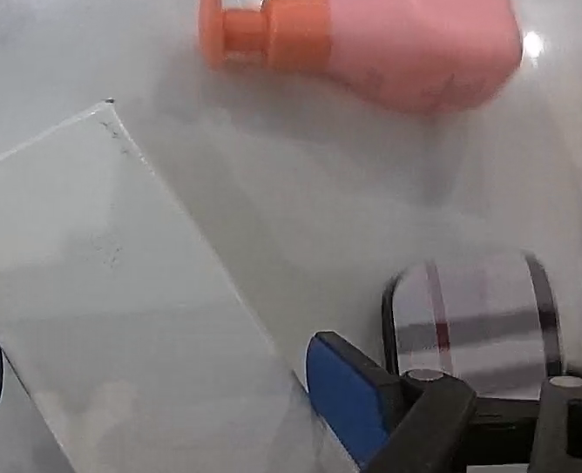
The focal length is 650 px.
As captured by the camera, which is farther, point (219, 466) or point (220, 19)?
point (220, 19)

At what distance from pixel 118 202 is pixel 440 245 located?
11.7 cm

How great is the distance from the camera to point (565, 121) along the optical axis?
24.9 centimetres

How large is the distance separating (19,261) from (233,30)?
0.322ft

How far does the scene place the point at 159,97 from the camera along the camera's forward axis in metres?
0.20

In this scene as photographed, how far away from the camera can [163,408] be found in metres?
0.13

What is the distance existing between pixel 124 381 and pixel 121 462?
0.02 metres

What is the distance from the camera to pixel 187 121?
0.660 ft

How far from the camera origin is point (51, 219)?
138 millimetres

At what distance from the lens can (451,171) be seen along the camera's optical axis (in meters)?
0.23

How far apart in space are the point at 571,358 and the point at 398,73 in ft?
0.39

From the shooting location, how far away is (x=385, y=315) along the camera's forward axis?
197mm

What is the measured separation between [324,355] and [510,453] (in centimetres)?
4.5

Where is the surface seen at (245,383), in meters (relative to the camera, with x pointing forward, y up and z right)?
(0.132, -0.030, -0.009)

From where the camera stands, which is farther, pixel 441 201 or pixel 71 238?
pixel 441 201

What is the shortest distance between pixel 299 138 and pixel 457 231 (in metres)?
0.06

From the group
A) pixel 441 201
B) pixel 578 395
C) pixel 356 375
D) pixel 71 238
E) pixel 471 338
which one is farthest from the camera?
pixel 441 201

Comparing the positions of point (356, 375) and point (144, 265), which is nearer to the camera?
point (356, 375)

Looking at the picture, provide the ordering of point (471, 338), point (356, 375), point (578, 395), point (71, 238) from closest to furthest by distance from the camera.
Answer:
point (578, 395) < point (356, 375) < point (71, 238) < point (471, 338)

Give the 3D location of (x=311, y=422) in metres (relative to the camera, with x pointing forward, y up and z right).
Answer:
(0.132, -0.038, 0.005)

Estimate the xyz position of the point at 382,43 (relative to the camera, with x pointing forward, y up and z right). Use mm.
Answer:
(190, 57, 29)

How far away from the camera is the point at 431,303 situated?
19.0 centimetres

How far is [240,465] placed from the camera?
0.418 feet
